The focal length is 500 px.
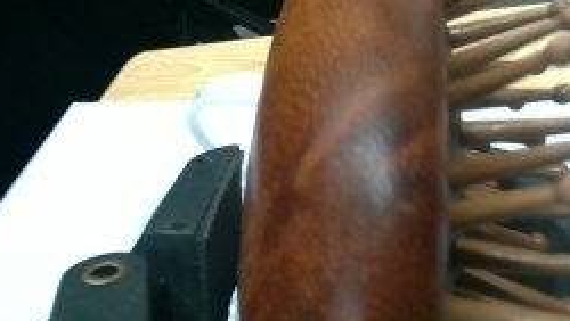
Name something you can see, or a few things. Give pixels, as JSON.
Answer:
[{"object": "hairbrush", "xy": [347, 185]}]

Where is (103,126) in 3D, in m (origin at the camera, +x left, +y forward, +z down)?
(0.180, 0.503, -0.034)

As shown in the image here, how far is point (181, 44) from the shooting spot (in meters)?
1.473

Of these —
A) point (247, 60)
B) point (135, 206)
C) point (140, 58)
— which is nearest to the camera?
point (135, 206)

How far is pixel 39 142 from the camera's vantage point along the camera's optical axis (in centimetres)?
124.3

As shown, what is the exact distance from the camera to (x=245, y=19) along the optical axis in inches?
58.63

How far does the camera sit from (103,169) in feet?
1.488

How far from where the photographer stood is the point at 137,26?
1392 mm

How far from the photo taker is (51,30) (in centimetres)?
123.8

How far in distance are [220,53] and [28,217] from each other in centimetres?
24.0

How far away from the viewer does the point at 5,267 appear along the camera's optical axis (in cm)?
43.9

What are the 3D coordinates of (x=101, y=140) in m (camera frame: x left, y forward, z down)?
(0.178, 0.489, -0.020)

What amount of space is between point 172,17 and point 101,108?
0.983m

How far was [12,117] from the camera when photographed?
1.185m

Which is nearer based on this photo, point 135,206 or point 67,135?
point 135,206

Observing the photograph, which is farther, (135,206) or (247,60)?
(247,60)

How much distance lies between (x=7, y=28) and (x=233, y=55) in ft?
2.952
